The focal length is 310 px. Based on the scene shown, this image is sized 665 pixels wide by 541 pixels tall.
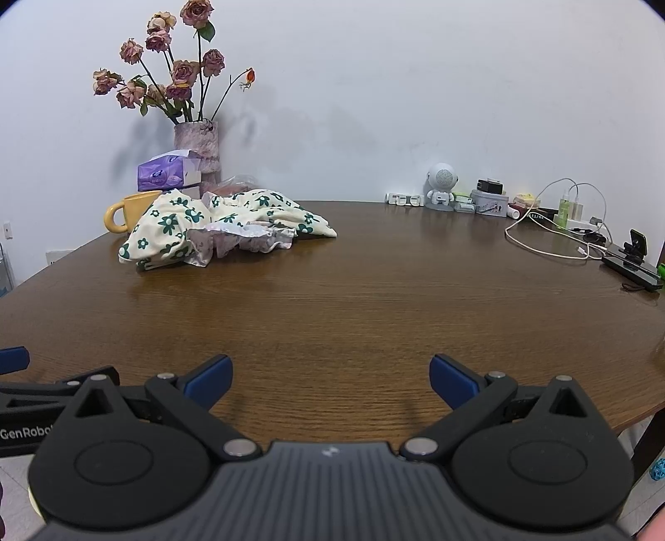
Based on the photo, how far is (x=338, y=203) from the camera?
82.2 cm

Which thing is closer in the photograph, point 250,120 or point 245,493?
point 245,493

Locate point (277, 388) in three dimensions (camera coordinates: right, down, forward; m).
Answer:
(-0.037, 0.071, 0.199)

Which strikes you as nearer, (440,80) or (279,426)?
(279,426)

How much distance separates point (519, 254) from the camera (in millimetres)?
484

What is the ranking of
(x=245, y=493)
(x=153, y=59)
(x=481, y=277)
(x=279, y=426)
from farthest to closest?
(x=153, y=59), (x=481, y=277), (x=279, y=426), (x=245, y=493)

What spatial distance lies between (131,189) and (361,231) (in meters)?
0.814

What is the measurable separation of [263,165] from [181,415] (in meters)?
0.870

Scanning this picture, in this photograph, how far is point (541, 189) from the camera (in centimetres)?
82.4

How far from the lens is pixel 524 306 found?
1.005 feet

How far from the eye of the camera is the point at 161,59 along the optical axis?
684mm

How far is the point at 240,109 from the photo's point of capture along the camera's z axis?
76.8 cm

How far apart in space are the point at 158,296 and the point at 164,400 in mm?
284

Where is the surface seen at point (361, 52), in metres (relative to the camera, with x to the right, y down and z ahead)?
(0.082, -0.648, 0.697)

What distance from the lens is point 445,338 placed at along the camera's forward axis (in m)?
0.255

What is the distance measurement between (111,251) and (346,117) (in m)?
0.678

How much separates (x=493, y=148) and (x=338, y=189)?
49.5cm

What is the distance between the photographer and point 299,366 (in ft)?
0.727

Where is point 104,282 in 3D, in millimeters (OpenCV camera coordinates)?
(-308, 0, 338)

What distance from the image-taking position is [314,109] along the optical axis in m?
0.770

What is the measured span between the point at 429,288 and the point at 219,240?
27.8 cm

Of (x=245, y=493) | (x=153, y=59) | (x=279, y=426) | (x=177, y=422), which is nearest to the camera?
(x=245, y=493)
